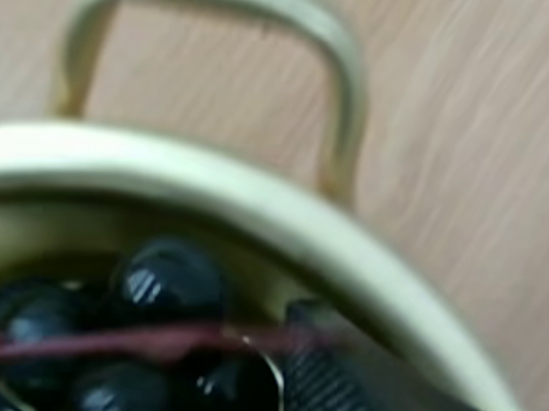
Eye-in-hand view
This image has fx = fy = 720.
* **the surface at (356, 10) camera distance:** 21 cm
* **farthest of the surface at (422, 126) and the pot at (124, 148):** the surface at (422, 126)
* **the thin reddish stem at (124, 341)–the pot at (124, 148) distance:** 3 cm
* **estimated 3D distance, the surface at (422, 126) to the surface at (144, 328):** 11 cm
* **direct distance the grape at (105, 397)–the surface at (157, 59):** 11 cm
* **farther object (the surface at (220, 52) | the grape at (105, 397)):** the surface at (220, 52)
